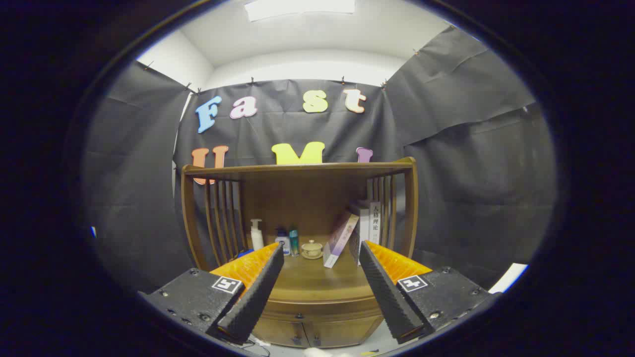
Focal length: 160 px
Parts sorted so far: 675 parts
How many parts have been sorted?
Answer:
675 parts
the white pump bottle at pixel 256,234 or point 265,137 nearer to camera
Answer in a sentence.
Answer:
Pretty sure it's the white pump bottle at pixel 256,234.
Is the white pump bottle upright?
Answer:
Yes, it is standing upright.
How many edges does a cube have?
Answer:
12 edges
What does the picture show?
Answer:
An open robot gripper faces a wooden cabinet holding bottles, a small dish-like item and books, with colourful letters on dark sheeting behind it.
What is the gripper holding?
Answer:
The gripper isn't holding anything; its jaws are open and empty.
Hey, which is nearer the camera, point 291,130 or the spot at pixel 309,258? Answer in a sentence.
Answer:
The spot at pixel 309,258 sits closer.
